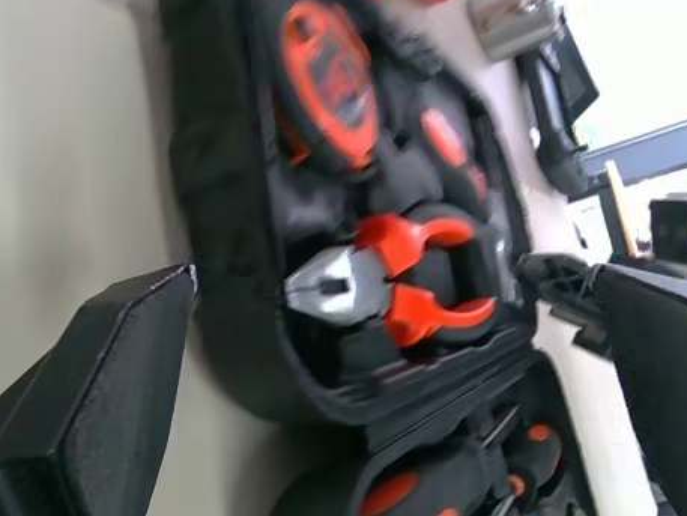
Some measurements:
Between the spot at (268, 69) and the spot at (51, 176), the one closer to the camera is the spot at (51, 176).
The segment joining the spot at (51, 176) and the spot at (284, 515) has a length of 9.7 cm.
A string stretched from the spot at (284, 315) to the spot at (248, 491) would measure 4.9 cm.
